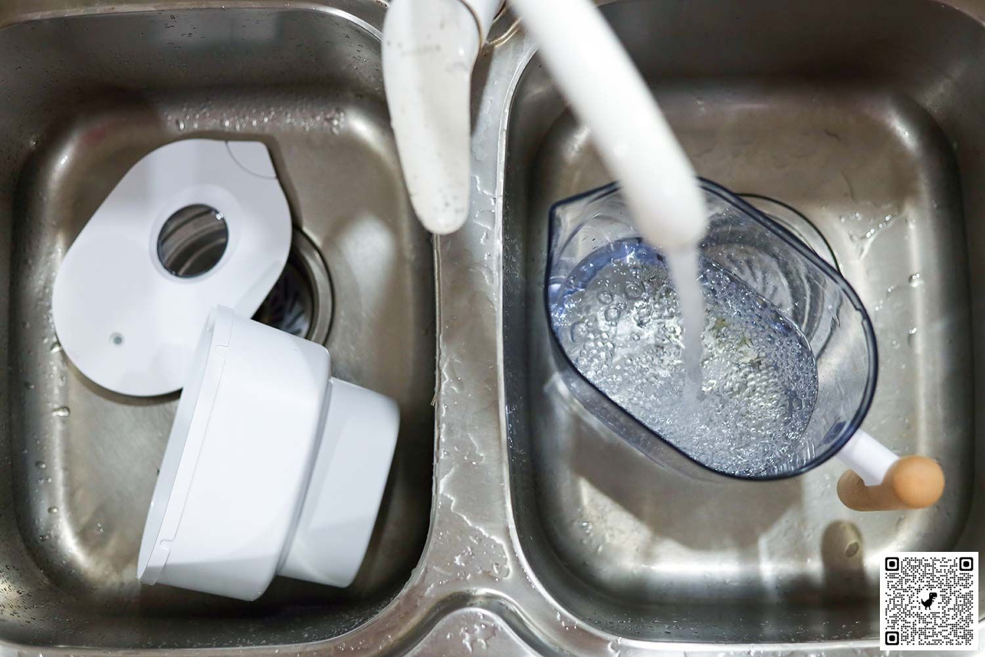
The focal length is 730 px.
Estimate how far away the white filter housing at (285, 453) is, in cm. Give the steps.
Opposite edges: (312, 342), (237, 599)
Real size ≈ 21.7 cm
Size in the image = √((312 - 237)² + (599 - 342)²) = 268 px
Depth = focal length × real size / size in the image = 730 × 21.7 / 268 = 59.1 cm
